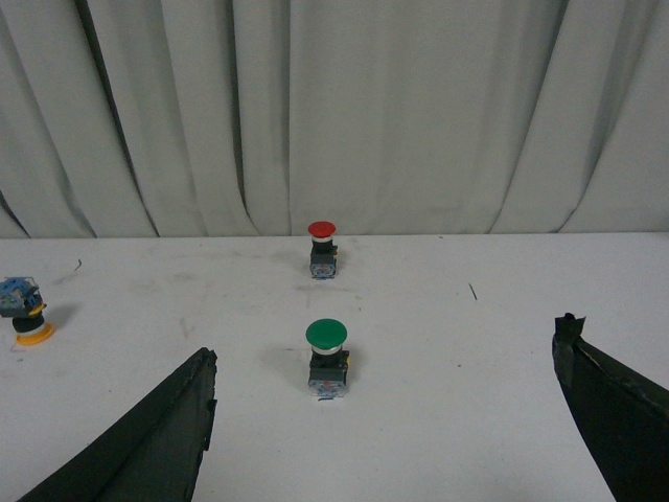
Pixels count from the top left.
I need to know if the point at (21,242) is closer than 10 inches to the camera. Reply YES or NO. NO
If I drew a straight line from the point at (521,59) to the yellow button seen at (24,313), how long would it be in inches? 26.6 inches
Find the distance between the point at (640,203) and the point at (21,242). Report lengths in inches. 40.4 inches
I want to know how far the point at (73,326) is from the point at (321,426). Report lengths in inches. 13.5 inches
If I'm looking through this camera, how far away is the yellow button seen at (24,313) in inches? 17.9 inches
Tell me if the point at (205,374) is farther away than the point at (73,326). Reply YES or NO. NO
Find the depth of the point at (321,426). Report lengths in inches. 15.2 inches
Order the point at (640,203) and the point at (521,59) by distance to the camera: which is closest? the point at (521,59)
